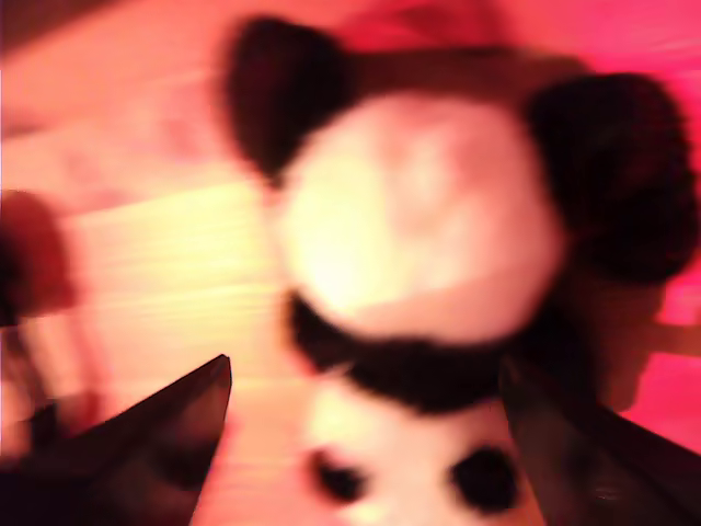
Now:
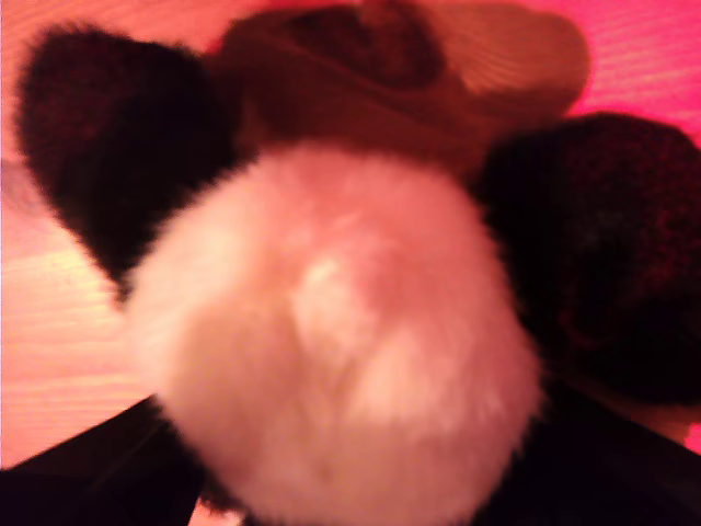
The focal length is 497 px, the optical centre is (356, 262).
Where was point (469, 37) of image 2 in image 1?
[522, 21]
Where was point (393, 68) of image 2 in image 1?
[468, 44]
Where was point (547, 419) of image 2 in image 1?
on the gripper
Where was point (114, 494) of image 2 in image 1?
on the gripper
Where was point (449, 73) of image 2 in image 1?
[507, 46]
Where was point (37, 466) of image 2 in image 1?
on the gripper
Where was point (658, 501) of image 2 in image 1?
on the gripper
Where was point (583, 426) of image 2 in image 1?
on the gripper
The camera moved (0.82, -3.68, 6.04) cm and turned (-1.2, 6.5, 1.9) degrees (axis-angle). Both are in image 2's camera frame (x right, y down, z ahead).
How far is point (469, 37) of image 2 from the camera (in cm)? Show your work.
Match in image 1: (522, 21)
Lens distortion: small
With the camera's turn undone = (522, 21) rotated by (1.2, -6.5, -1.9) degrees = (455, 11)
Parallax in y = 11 - 37 = -26 px
Pixels from centre = 11 - 262 = -251 px
Depth = (focal length * move down - pixels from centre * move ahead) / parallax = (497 * (-3.68) - (-251) * 6.04) / (-26) = (-1828.96 - (-1516.04)) / (-26) = -312.92 / (-26) = 12.0 cm
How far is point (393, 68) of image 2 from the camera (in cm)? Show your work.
Match in image 1: (468, 44)
Lens distortion: small
With the camera's turn undone = (468, 44) rotated by (1.2, -6.5, -1.9) degrees = (403, 33)
Parallax in y = 33 - 68 = -35 px
Pixels from centre = 33 - 262 = -229 px
Depth = (focal length * move down - pixels from centre * move ahead) / parallax = (497 * (-3.68) - (-229) * 6.04) / (-35) = (-1828.96 - (-1383.16)) / (-35) = -445.8 / (-35) = 12.7 cm
